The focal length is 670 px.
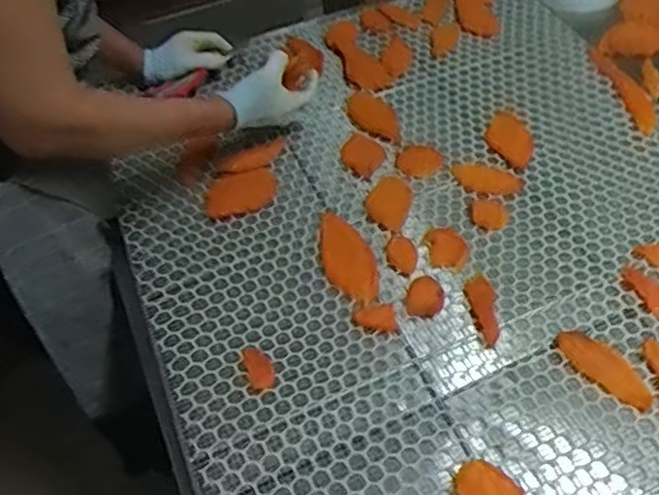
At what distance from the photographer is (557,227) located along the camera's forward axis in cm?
84.3

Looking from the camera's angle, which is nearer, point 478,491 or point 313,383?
point 478,491

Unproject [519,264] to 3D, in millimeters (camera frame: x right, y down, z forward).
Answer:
(237, 21, 817)

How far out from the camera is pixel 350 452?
679mm

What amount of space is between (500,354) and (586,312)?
0.385ft

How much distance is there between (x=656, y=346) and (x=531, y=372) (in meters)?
0.144

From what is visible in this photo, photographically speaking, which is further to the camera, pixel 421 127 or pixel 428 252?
pixel 421 127

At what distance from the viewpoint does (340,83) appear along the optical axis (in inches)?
43.69

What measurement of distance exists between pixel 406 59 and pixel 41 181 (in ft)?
1.960

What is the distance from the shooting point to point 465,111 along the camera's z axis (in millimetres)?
1022

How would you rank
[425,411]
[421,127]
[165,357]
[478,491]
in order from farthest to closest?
[421,127] > [165,357] > [425,411] > [478,491]

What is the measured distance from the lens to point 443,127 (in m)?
1.003

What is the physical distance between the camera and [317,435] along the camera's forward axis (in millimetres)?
697

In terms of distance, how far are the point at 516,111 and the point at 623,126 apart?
0.158m

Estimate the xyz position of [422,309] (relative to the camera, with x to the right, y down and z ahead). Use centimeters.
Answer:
(11.0, 7.3, 78.7)

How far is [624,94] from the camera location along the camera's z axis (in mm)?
992

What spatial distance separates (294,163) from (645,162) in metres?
0.492

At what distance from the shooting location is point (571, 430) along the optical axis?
662 millimetres

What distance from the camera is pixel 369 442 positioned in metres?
0.685

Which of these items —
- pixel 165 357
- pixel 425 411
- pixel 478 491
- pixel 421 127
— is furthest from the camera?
pixel 421 127

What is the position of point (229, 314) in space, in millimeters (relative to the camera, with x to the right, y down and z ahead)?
(-117, 81, 817)

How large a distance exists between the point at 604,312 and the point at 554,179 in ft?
0.749
